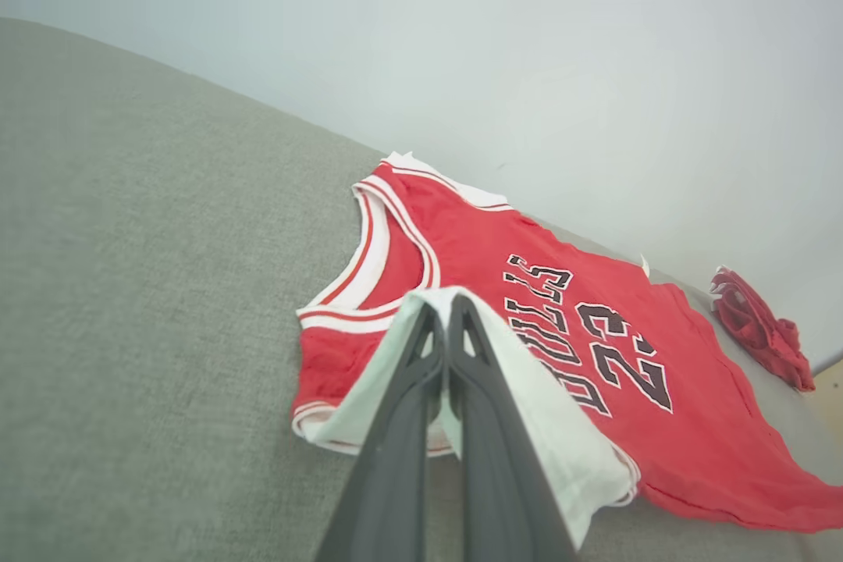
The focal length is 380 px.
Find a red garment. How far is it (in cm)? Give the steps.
Position in the image: (765, 334)
Edges: (747, 349), (775, 319)
Size in the image = √((775 − 747)² + (349 − 319)²) = 41 px
True size ≈ 5.2 cm
Depth = focal length × true size ÷ size in the image = 380 × 5.2 ÷ 41 = 48.2 cm
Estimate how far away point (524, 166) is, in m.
0.64
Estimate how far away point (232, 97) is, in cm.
36.2
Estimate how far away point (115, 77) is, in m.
0.30
